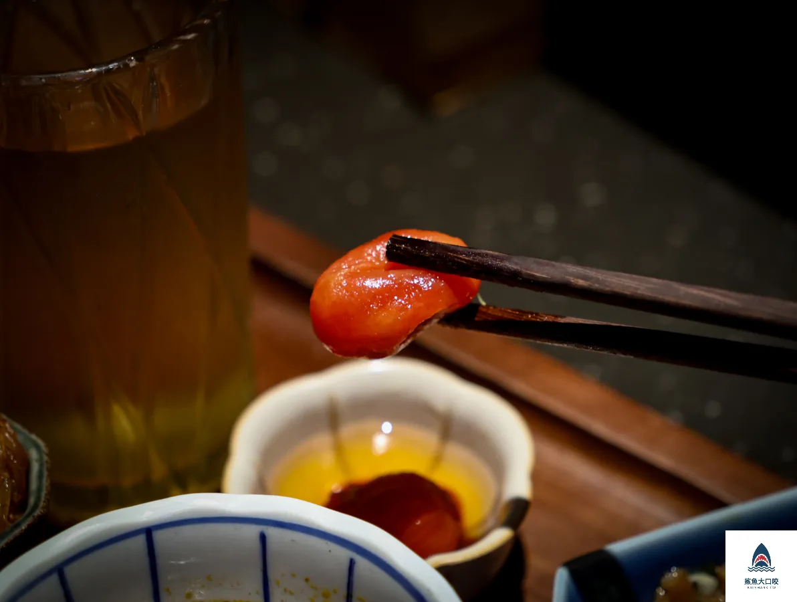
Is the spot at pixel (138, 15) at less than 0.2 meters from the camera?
No.
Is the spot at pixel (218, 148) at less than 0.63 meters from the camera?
Yes.
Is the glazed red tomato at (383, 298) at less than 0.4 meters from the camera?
Yes.
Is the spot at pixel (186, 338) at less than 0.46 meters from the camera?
Yes.
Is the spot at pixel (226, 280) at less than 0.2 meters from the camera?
No.
